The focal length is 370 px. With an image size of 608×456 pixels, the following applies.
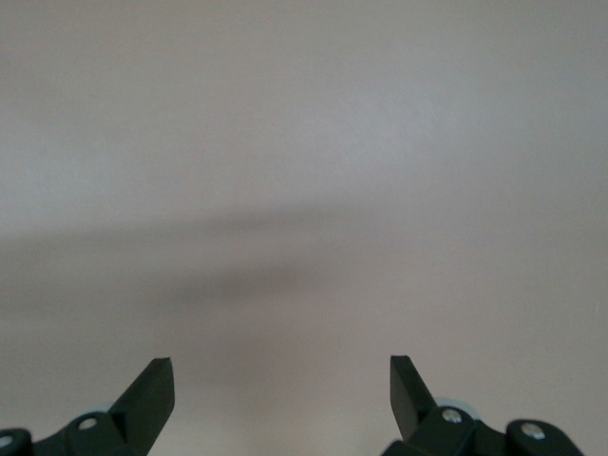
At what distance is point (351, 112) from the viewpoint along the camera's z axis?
0.529 meters

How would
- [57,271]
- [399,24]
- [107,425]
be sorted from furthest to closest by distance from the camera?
[57,271] → [399,24] → [107,425]

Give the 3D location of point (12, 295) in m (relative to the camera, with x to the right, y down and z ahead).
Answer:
(-0.492, 0.111, 0.610)

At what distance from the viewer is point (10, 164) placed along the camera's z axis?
576mm

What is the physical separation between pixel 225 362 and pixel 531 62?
0.639m

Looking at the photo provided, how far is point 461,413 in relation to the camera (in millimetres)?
103

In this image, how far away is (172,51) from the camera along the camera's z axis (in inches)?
20.97

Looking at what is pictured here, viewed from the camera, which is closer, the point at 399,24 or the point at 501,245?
the point at 399,24

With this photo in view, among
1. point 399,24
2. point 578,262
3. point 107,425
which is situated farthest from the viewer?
point 578,262

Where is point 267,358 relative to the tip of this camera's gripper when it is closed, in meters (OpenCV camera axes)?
(-0.053, 0.151, 0.434)

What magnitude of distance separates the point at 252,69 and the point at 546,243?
0.501 m

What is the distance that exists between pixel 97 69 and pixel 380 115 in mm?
426

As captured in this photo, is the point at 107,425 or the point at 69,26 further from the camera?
the point at 69,26

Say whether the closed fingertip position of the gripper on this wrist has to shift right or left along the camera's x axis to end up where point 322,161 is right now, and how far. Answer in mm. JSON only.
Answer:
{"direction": "right", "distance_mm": 35}

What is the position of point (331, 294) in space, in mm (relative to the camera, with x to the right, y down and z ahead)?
(38, 101, 574)

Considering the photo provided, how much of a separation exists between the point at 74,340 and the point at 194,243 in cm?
27.5

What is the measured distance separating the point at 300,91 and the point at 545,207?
0.394 metres

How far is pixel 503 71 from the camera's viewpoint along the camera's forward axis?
50.6cm

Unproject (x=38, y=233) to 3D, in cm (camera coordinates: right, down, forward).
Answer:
(-43.4, 0.6, 59.0)

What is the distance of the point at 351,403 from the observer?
60.0 cm

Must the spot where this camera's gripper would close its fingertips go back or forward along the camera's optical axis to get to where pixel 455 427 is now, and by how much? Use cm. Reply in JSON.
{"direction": "back", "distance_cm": 6.5}

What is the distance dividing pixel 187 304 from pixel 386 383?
1.130 feet

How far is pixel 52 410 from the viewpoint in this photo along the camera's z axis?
2.102 feet

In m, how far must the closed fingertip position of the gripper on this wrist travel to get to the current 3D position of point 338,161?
0.415

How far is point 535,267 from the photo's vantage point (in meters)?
0.545

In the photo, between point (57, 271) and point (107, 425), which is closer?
point (107, 425)

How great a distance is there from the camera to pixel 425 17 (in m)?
0.502
